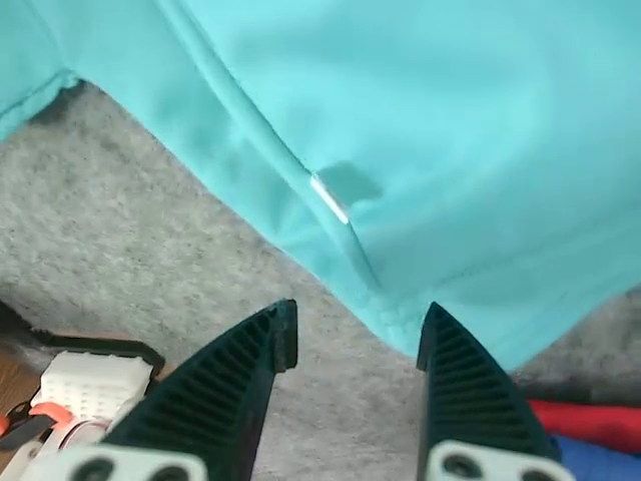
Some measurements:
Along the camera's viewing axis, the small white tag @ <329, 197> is 15.3 centimetres out.
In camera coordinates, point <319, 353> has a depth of 21.0 centimetres.
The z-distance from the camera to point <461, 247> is 15.6 centimetres.
